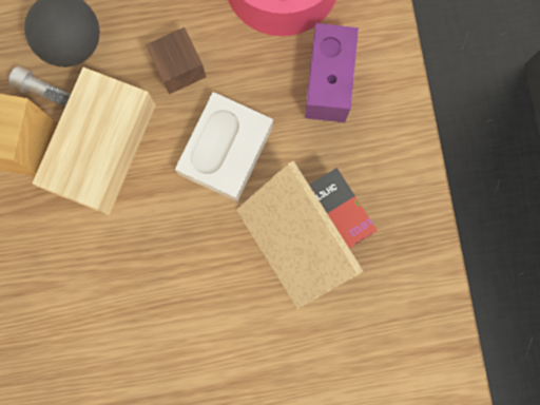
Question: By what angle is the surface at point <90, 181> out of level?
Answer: 0°

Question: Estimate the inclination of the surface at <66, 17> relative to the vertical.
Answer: 67°

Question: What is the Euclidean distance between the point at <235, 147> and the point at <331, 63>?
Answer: 3.8 inches

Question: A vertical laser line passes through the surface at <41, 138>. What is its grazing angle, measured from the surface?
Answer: 0°

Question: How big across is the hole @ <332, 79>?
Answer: 0.3 inches

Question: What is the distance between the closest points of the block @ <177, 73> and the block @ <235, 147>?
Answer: 0.8 inches

